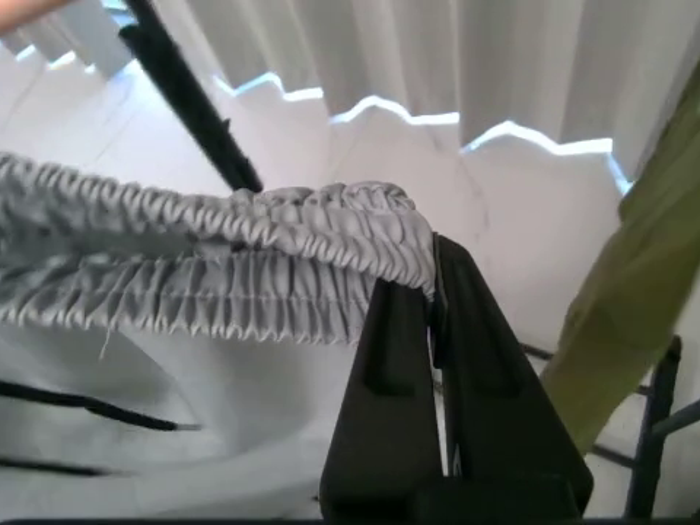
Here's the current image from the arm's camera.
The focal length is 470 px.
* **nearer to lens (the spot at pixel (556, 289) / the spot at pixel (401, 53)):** the spot at pixel (556, 289)
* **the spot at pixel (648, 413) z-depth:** 0.9 m
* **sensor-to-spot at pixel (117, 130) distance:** 1.6 m
